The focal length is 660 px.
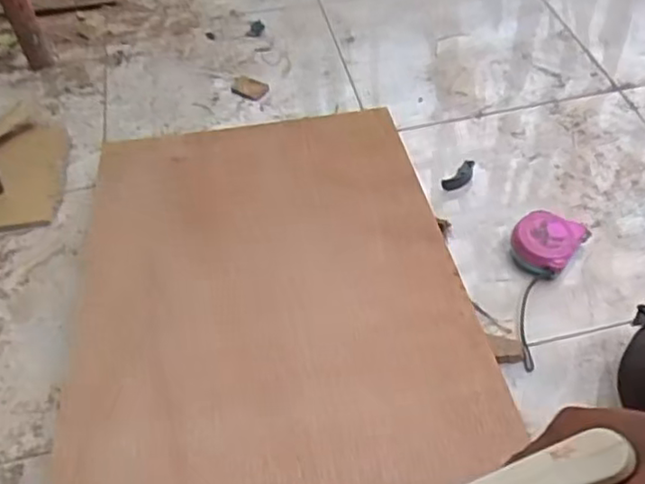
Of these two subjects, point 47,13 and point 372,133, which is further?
point 47,13

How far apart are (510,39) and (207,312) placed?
2.506ft

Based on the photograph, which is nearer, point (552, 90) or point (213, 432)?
point (213, 432)

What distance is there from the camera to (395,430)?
0.563m

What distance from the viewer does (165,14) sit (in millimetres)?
1218

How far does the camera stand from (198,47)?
117.1 centimetres

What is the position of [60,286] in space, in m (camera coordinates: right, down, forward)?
(-0.329, 0.056, 0.836)

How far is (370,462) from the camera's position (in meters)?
0.539

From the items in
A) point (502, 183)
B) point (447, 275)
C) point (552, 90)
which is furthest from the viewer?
point (552, 90)

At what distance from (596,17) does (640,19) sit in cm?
7.4

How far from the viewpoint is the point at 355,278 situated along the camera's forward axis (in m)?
0.709

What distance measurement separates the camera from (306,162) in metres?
0.839

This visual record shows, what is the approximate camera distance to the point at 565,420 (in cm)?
37.2

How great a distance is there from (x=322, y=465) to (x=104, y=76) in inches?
32.80

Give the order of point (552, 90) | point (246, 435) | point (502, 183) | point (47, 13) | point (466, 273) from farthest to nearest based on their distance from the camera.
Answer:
1. point (47, 13)
2. point (552, 90)
3. point (502, 183)
4. point (466, 273)
5. point (246, 435)

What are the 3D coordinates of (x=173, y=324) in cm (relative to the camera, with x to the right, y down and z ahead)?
(-15.1, 8.3, 66.7)

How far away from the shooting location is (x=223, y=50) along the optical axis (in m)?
1.138

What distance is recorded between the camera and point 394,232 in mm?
753

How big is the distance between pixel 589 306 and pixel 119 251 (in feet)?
1.806

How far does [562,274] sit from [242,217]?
15.29 inches

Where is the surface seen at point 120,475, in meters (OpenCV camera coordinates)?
(-0.166, 0.192, 0.541)

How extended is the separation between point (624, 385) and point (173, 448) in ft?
1.382

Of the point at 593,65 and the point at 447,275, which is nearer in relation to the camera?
the point at 447,275
